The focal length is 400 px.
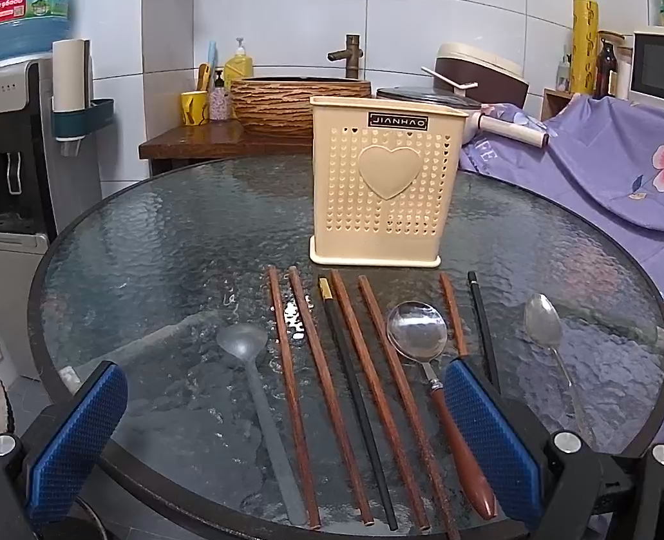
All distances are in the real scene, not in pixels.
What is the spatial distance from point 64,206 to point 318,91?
2.233ft

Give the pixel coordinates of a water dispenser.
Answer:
(4,150)

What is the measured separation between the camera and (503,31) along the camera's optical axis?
112.1 centimetres

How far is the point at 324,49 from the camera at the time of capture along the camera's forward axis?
1.167 metres

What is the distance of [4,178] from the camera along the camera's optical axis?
701 mm

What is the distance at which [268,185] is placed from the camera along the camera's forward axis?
0.601 metres

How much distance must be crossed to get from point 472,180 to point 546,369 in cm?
52.2

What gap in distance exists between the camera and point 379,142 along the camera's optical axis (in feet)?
1.071

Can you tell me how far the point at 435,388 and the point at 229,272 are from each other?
0.715 feet

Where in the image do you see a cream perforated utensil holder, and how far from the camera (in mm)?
(384, 182), 346 mm

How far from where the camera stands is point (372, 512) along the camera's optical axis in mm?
167

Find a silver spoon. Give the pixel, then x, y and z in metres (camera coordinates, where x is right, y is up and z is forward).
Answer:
(545, 327), at (0.177, -0.049, 0.289)

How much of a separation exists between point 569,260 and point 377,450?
37.7 cm

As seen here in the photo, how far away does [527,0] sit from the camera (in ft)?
3.459

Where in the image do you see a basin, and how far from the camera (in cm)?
(281, 105), 86.6 cm

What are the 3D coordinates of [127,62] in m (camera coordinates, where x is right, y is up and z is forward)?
(-0.515, 0.533, 0.811)

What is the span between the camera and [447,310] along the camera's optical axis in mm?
329

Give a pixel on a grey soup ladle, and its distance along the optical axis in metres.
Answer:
(249,363), 0.261 metres

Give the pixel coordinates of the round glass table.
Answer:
(159, 266)

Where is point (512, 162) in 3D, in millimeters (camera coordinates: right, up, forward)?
(440, 250, 858)

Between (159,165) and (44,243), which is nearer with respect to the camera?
(44,243)

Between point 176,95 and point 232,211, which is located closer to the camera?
point 232,211

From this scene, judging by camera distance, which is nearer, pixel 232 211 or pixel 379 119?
pixel 379 119
